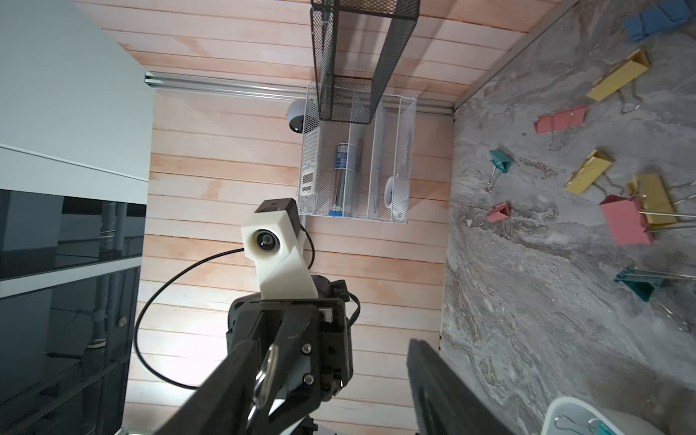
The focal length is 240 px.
1. Is the point at x=545, y=241 located more distant from the camera compared to the point at x=201, y=323? Write 1 for yes and 0 for no.
0
2. From where this photo was taken, how far away is the point at x=315, y=382?
~164 millimeters
3. Distance from the point at x=162, y=230 to the point at x=232, y=148?
~324 millimeters
4. Estimate depth: the point at x=374, y=241.
~775 millimeters
5. So how far is the point at x=374, y=241 from the point at x=545, y=241?
~448 millimeters
